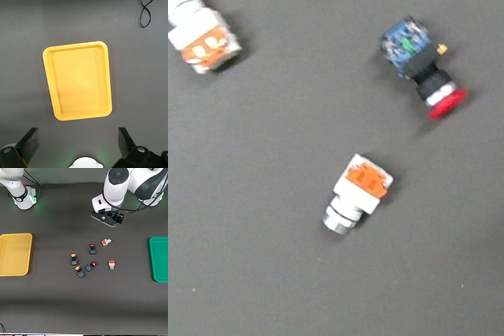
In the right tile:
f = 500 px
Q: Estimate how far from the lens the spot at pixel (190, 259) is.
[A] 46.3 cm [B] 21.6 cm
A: [A] 46.3 cm
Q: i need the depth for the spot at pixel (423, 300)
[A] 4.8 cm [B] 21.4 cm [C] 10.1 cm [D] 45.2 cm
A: [D] 45.2 cm
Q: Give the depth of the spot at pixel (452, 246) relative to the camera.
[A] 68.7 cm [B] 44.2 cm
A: [B] 44.2 cm
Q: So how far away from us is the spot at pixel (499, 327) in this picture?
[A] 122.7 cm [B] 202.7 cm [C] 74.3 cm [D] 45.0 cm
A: [D] 45.0 cm
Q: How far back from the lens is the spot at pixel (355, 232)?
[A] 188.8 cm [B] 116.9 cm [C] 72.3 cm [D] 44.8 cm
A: [D] 44.8 cm
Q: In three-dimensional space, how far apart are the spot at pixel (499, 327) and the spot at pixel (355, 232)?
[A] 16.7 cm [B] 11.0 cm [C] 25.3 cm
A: [A] 16.7 cm
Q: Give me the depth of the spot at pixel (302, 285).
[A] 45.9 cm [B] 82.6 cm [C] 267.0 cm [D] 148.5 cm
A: [A] 45.9 cm
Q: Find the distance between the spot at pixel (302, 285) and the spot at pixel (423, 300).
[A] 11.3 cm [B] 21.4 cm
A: [A] 11.3 cm
